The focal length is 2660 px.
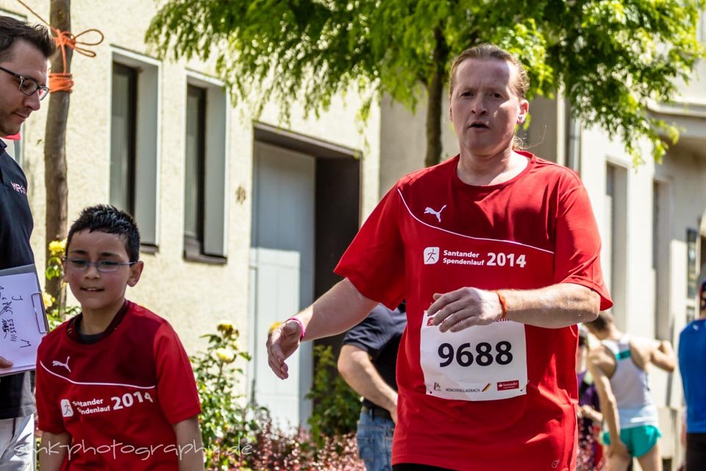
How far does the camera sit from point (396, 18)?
63.0ft

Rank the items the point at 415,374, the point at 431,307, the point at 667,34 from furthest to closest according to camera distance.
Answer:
the point at 667,34 > the point at 415,374 > the point at 431,307

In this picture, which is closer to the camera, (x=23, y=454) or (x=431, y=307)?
(x=431, y=307)

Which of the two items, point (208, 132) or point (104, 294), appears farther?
point (208, 132)

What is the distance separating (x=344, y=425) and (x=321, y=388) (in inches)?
38.2

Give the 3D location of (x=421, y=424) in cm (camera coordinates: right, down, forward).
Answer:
(21, 57, 809)

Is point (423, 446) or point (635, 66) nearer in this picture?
point (423, 446)

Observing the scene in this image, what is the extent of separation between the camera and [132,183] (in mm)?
24375

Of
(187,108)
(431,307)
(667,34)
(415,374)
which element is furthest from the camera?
(187,108)

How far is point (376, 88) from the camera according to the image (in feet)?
72.1

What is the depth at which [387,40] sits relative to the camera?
19719mm

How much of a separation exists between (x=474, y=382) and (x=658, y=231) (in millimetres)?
36299

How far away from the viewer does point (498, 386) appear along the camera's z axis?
25.8 ft

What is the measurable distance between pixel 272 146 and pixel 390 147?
816 cm

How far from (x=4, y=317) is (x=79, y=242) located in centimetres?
99

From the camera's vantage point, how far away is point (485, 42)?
64.8 ft

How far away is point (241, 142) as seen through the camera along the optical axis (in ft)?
88.2

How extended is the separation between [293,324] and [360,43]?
13363mm

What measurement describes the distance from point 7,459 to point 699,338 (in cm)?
834

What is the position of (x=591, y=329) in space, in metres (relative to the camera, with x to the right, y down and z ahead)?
(1.85, 0.73, 20.59)

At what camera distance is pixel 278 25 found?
20.5 m

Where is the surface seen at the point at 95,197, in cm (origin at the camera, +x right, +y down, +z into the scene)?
(-220, -32, 2275)

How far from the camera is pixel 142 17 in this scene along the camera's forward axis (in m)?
23.8
